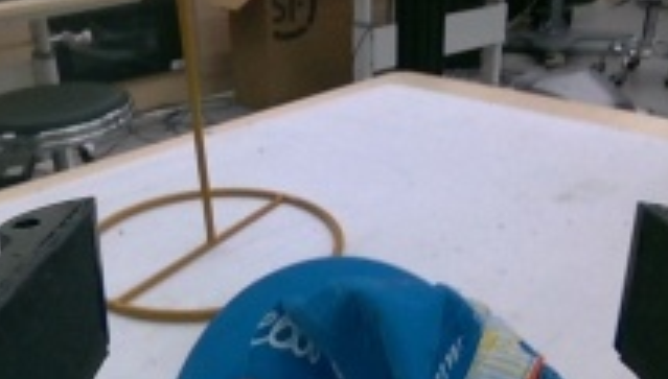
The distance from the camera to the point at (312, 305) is 20.4 centimeters.
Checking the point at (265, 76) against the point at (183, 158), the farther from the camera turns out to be the point at (265, 76).
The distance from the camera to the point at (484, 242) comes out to 40.0 centimeters.
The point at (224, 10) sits 287.4 centimeters from the camera.
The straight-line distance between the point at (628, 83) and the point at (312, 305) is 314.1 centimeters.
